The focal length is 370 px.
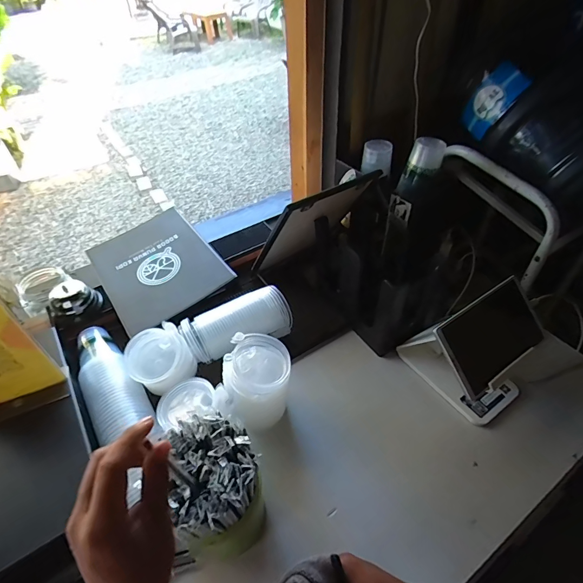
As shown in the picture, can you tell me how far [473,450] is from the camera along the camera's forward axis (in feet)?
1.951

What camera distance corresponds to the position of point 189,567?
490 millimetres

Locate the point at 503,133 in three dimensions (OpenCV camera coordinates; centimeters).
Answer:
(40.7, -30.1, 71.4)

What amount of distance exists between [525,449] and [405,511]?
221mm

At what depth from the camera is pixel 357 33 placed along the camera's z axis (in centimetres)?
68.1

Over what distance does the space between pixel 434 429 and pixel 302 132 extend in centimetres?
64.5

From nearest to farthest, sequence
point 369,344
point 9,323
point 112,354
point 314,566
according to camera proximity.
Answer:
point 314,566, point 9,323, point 112,354, point 369,344

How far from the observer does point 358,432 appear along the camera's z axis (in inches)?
24.96

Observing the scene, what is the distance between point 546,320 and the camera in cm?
72.7

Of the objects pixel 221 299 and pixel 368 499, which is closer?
pixel 368 499

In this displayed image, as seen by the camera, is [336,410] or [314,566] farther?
[336,410]

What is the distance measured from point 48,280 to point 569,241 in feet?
3.860

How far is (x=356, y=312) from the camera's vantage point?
0.729m

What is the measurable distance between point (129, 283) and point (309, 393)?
444mm

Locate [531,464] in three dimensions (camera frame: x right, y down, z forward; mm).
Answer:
(382, 276, 577)

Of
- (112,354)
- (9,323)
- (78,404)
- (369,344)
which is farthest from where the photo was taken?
(369,344)

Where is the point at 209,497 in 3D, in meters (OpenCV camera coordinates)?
(-0.082, 0.208, 0.368)

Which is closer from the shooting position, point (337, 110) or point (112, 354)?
point (112, 354)

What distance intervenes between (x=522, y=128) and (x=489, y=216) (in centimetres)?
19.5

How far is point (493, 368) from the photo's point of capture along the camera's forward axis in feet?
1.946

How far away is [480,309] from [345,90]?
0.494 metres

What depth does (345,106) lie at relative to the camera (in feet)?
2.500

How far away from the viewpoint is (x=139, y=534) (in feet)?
0.869
